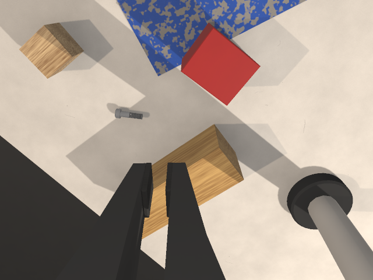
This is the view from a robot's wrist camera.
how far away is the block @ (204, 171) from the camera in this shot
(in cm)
34.7cm

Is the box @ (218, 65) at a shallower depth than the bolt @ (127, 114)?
yes

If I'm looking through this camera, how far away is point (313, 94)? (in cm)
37.9cm

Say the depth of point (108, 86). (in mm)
376mm

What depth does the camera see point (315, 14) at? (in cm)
33.9cm

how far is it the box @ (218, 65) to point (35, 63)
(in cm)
20.2cm

